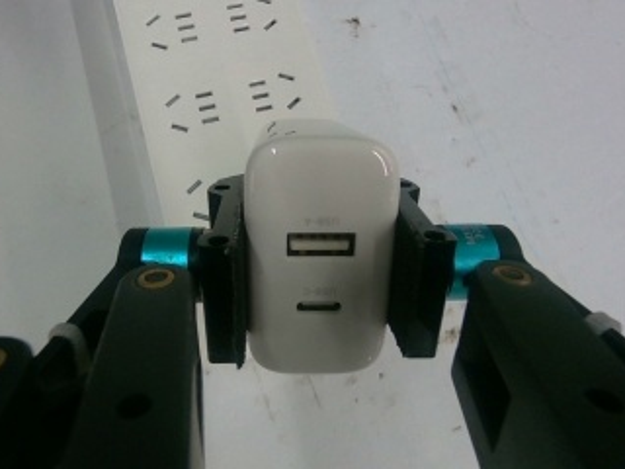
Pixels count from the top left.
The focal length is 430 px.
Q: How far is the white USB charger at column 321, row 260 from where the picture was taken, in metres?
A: About 0.095 m.
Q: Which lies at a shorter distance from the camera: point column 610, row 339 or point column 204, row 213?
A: Point column 610, row 339, I think.
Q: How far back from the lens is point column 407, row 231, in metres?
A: Its depth is about 0.091 m.
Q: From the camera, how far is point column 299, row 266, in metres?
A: Around 0.096 m.
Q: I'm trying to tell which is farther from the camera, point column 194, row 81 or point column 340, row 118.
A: It would be point column 340, row 118.
